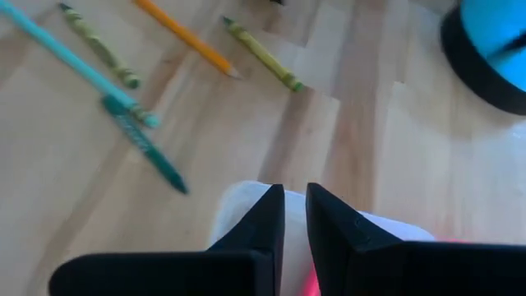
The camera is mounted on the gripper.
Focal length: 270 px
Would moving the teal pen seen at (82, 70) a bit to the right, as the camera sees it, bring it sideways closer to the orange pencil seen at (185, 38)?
yes

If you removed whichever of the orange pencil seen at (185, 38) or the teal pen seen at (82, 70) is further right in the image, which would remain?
the teal pen

